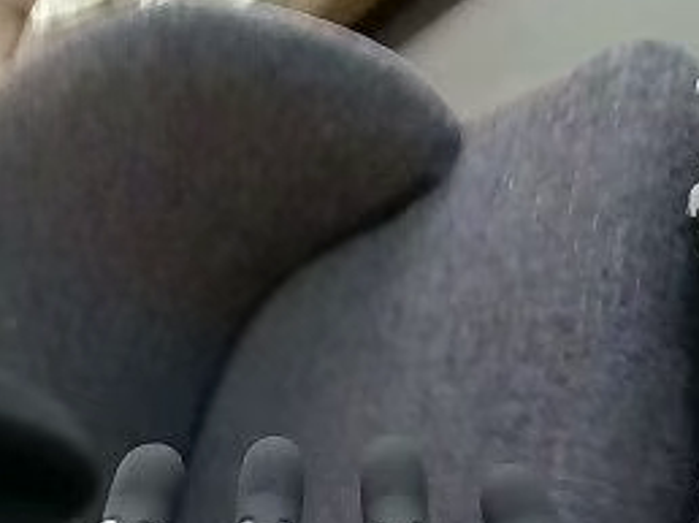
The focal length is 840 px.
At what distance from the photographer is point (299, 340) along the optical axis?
2.596 feet

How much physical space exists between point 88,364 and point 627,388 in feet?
1.99

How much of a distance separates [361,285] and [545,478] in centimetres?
28.6

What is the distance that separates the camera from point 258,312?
2.972 ft

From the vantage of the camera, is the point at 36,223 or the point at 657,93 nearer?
the point at 657,93

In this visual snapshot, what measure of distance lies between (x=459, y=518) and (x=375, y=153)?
0.33m

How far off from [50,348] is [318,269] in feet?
1.02

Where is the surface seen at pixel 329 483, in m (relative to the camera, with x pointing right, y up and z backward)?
(-0.017, -0.170, -0.642)

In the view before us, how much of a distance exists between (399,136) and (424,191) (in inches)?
2.13

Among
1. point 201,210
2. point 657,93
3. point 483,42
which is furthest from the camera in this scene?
point 483,42

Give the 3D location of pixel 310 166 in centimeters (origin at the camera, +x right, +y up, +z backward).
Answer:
(-3.7, 8.7, -76.0)

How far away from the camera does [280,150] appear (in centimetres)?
75.4

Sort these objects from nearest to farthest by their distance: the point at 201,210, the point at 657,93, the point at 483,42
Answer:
the point at 657,93, the point at 201,210, the point at 483,42

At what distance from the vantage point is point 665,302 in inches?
20.34

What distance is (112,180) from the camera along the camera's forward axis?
2.736 feet

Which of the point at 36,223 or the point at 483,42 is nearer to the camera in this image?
the point at 36,223

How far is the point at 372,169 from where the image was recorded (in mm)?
742

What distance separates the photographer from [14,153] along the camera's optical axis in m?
0.84

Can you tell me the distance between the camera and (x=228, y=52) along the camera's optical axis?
2.311ft

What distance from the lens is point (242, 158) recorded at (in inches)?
30.43

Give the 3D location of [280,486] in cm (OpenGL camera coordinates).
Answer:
(-1.3, -4.1, -15.3)

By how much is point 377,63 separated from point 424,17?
1106 mm
